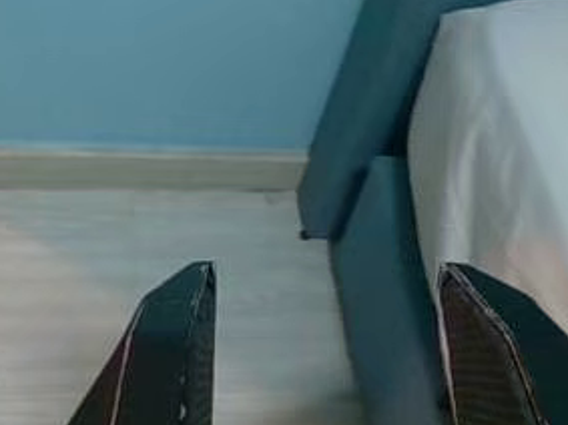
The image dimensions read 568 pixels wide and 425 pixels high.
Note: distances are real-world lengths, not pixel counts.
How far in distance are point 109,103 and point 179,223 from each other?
0.184 metres

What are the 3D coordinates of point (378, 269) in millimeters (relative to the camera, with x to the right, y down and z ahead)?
(93, 56, 814)

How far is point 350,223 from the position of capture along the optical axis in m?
0.896

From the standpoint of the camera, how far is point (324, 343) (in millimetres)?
935

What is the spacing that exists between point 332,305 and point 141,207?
0.257 metres

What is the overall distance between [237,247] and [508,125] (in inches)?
17.83

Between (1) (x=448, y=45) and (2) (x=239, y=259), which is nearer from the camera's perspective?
(1) (x=448, y=45)

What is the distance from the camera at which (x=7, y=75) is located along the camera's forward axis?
0.814 m

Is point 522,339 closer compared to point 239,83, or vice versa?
point 522,339

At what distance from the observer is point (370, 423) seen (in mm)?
866

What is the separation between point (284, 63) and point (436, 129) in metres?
0.222

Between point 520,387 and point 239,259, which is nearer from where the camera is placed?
point 520,387

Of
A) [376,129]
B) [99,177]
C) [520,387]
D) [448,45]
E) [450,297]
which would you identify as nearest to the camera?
[520,387]

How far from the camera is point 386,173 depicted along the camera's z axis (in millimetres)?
804

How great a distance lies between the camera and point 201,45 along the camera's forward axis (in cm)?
81.9

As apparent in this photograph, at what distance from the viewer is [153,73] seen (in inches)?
33.18

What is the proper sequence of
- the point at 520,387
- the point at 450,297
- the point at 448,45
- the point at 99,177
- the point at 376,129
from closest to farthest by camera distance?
1. the point at 520,387
2. the point at 450,297
3. the point at 448,45
4. the point at 376,129
5. the point at 99,177

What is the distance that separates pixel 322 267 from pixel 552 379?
90.7 cm

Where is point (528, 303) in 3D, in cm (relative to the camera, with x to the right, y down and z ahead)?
(2.9, 1.1, 9.9)

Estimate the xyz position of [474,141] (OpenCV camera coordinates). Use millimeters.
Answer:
(145, -55, 627)

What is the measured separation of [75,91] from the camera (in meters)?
0.846

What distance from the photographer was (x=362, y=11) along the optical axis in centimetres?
80.1

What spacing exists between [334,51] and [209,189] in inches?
10.26
